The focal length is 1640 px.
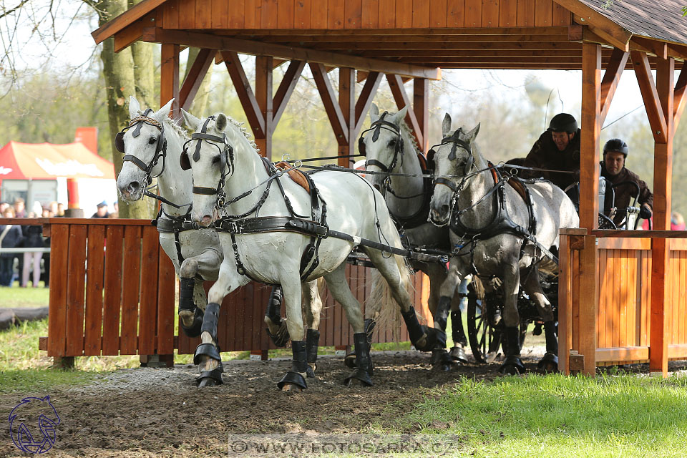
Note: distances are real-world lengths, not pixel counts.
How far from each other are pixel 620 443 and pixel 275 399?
3.44 meters

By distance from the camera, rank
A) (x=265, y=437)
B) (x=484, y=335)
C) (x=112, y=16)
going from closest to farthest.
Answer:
(x=265, y=437)
(x=484, y=335)
(x=112, y=16)

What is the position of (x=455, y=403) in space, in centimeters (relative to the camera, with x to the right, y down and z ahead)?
(89, 139, 1307)

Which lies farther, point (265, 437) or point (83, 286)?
point (83, 286)

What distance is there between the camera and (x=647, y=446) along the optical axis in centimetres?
1078

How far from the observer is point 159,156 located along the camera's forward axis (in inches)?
591

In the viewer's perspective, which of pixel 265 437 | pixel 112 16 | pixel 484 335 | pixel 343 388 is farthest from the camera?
pixel 112 16

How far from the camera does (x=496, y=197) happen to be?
1637cm

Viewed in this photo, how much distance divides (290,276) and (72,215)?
500 cm

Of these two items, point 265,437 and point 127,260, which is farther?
point 127,260

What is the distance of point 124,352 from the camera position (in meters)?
17.7

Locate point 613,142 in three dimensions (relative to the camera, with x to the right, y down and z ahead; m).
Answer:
(3.37, -1.07, 20.37)

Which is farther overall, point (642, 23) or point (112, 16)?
point (112, 16)

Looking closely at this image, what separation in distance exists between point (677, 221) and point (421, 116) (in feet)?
68.6

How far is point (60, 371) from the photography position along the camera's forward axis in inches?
678

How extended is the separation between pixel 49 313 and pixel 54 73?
2018 centimetres

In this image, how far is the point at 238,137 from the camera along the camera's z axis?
1359 cm

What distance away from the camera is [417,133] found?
22.9 metres

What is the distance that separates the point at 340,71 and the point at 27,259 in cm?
1654

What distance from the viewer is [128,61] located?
26719mm

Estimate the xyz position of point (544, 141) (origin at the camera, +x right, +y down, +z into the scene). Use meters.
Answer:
(2.47, -1.07, 20.02)

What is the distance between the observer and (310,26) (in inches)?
663

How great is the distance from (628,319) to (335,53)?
6.22 meters
